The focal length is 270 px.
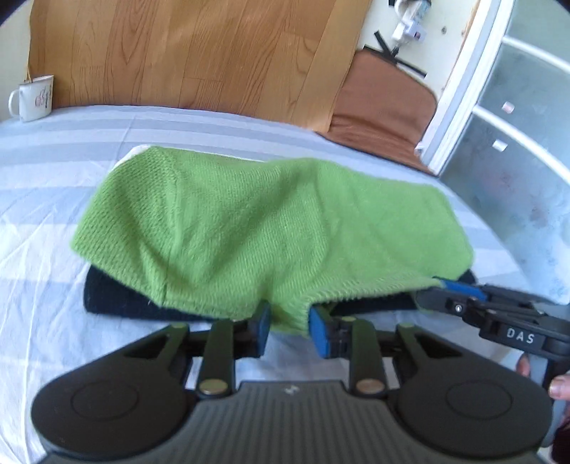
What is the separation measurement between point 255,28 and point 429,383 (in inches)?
23.42

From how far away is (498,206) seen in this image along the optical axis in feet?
1.779

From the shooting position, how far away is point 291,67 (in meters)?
0.484

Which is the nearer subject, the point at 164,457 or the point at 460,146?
the point at 164,457

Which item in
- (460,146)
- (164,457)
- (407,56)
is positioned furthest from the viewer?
(460,146)

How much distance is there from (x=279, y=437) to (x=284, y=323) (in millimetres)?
109

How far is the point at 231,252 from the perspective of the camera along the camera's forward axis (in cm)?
16.9

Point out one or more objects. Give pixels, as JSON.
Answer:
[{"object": "bed", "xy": [53, 221]}]

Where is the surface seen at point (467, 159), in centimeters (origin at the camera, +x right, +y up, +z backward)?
(51.2, 24.9, -62.0)

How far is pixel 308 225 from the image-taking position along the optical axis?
21.0 cm

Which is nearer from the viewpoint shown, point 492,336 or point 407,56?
point 492,336

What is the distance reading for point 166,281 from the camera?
0.142 metres

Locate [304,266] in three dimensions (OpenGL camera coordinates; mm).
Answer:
(9, -15, -183)

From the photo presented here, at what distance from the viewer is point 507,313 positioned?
0.458ft

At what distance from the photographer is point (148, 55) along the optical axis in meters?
0.364

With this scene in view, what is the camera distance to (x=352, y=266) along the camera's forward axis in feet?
0.652

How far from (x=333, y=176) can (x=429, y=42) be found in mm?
660

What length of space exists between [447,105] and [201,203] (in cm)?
82.3
